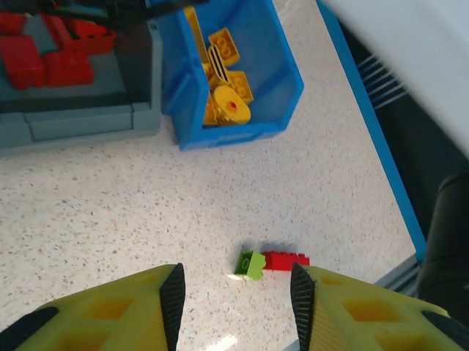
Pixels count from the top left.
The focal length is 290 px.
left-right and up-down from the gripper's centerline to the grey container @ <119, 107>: Left by 123 millimeters, up by 2 millimeters
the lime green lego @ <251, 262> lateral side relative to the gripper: Right
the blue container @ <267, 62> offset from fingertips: Right by 39 millimeters, up by 33 millimeters, forward by 358 millimeters
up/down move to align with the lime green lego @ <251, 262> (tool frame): Down by 181 millimeters
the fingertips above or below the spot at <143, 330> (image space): Above
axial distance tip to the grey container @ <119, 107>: 222 millimeters
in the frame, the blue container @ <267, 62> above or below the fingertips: Above
